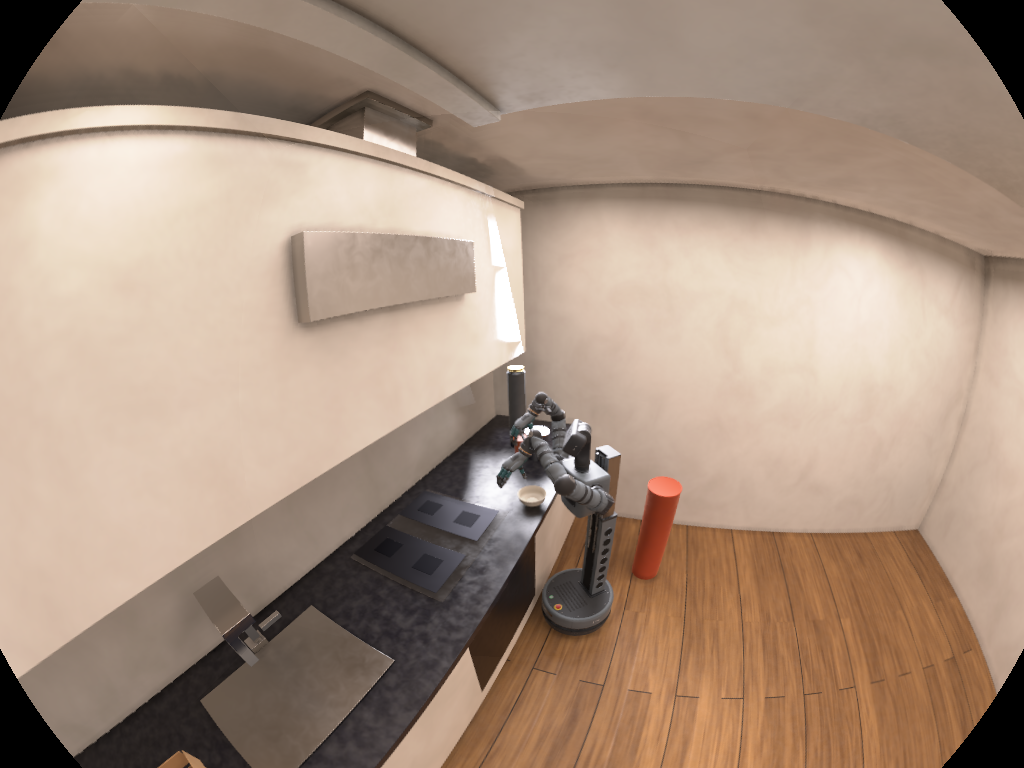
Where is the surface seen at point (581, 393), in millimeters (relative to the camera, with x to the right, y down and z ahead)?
(534, 73, 2635)

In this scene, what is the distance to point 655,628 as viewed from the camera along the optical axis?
5.510 feet

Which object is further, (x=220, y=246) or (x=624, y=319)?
(x=624, y=319)

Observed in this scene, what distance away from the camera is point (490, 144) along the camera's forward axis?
1377mm

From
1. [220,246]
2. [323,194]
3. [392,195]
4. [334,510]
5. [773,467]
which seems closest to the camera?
[220,246]

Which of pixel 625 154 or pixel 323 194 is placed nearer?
pixel 323 194

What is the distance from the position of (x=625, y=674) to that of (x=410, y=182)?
2599mm

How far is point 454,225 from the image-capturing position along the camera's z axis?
1.379 m

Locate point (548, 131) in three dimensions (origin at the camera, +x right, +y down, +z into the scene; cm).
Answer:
(15.9, -110.2, 123.4)

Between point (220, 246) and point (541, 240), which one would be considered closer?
point (220, 246)

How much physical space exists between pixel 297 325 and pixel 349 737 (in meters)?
1.194

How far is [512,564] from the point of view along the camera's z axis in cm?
131.2

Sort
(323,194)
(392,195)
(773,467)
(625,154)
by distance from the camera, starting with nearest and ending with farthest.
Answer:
(323,194), (392,195), (625,154), (773,467)

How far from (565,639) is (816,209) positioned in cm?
326.4

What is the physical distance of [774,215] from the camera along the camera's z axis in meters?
1.668

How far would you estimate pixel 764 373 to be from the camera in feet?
6.605

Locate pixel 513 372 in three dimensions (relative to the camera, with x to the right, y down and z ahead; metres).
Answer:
(0.009, -0.071, 2.139)

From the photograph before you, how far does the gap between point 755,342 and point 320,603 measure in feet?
9.411

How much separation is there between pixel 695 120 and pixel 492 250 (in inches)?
46.30

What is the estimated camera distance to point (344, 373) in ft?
3.093

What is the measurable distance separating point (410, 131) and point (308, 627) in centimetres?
189.1

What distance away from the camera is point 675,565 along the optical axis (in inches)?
85.51

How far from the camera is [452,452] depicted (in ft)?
7.459
